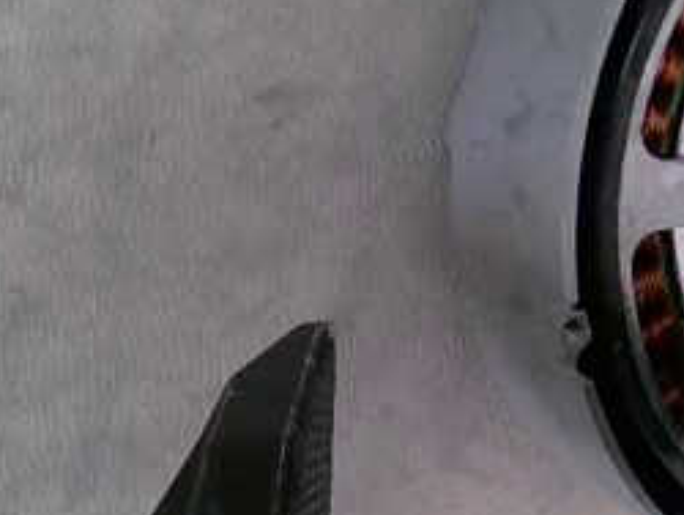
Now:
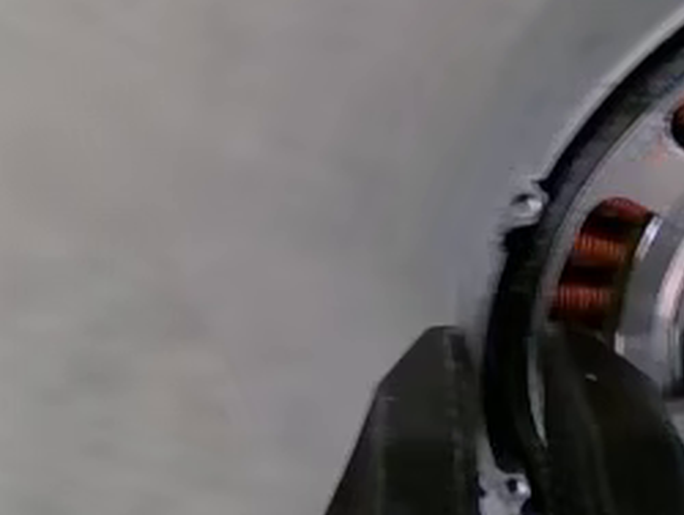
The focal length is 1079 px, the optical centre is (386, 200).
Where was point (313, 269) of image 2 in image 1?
[241, 6]
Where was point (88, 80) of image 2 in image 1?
out of view
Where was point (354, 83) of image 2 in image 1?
out of view
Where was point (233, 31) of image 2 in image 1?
out of view
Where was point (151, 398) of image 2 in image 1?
out of view
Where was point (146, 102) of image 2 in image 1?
out of view
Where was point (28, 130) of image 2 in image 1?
out of view
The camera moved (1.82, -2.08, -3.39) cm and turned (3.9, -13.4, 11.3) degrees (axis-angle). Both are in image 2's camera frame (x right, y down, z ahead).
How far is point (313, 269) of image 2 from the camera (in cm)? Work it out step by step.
Match in image 1: (241, 6)
Lens distortion: small
With the camera's turn undone = (241, 6) rotated by (-3.9, 13.4, -11.3) degrees = (466, 89)
Disparity in y = 89 - 269 = -180 px
Pixels from centre = 89 - 200 = -111 px
Depth = (focal length * move down - pixels from centre * move ahead) / disparity = (1079 * (-2.08) - (-111) * (-3.39)) / (-180) = (-2244.32 - 376.29) / (-180) = -2620.61 / (-180) = 14.6 cm
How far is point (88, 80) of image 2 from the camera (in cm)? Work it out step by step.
Match in image 1: out of view, so can't triangulate
Depth ≈ 13.9 cm
